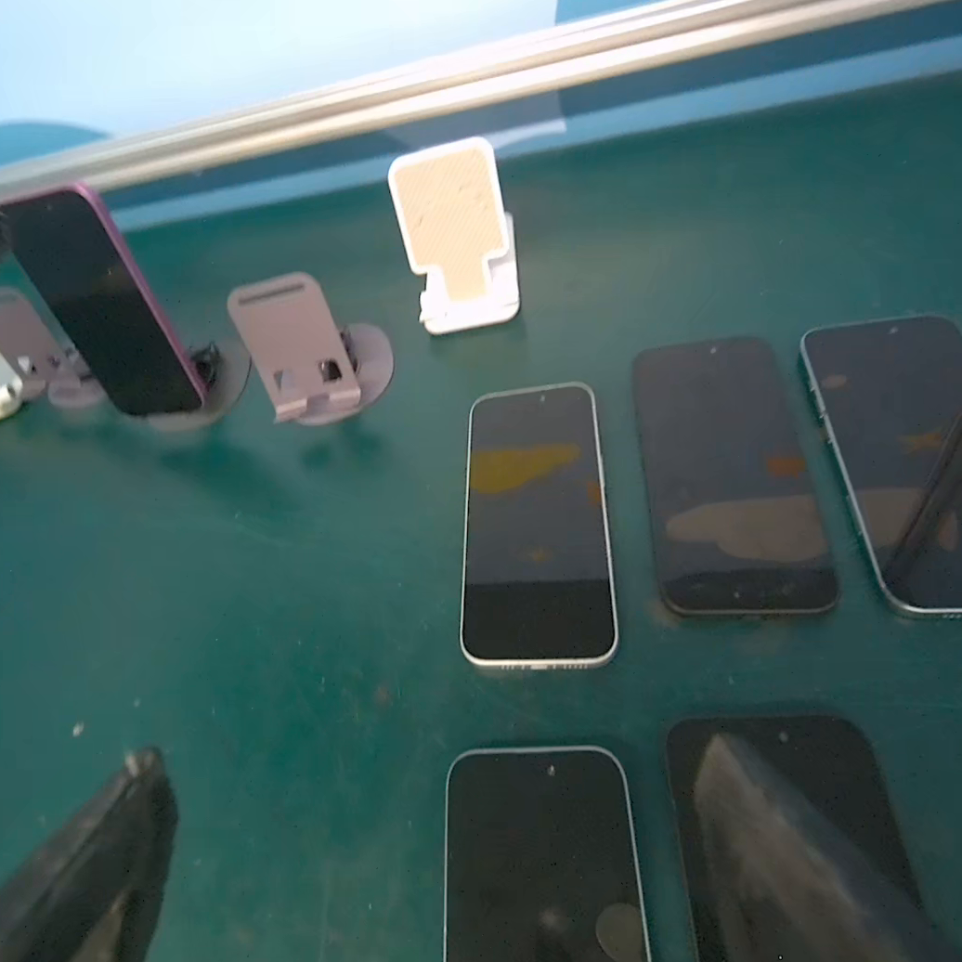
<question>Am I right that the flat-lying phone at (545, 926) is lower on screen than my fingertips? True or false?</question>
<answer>True.</answer>
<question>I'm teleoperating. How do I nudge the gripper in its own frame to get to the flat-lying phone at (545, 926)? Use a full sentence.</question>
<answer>Move 45 millimetres to the right, 162 millimetres down and 60 millimetres forward.</answer>
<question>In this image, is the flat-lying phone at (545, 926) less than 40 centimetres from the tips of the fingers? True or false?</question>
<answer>true</answer>
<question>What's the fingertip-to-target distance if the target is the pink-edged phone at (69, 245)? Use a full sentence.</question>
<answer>The pink-edged phone at (69, 245) is located 350 millimetres from the end effector's fingertips.</answer>
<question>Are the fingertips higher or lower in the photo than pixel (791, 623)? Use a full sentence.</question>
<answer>In the photo, the fingertips appear lower than pixel (791, 623).</answer>
